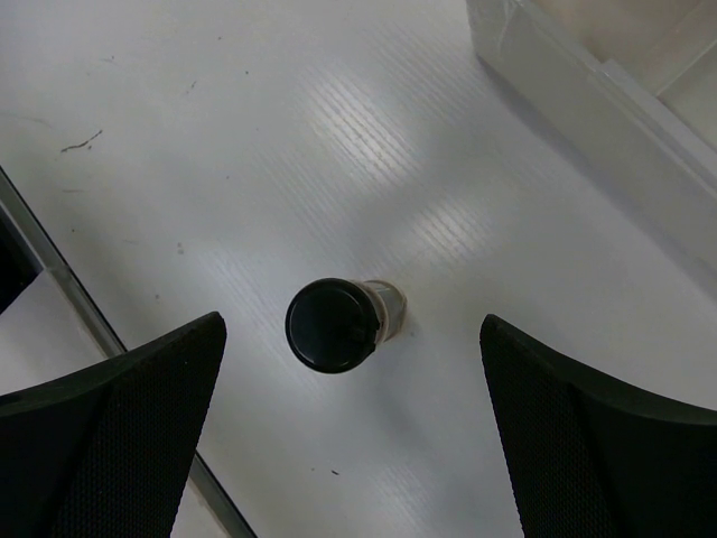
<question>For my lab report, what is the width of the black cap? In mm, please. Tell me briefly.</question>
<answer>Probably around 40 mm.</answer>
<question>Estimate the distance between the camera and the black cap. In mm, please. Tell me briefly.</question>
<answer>About 185 mm.</answer>
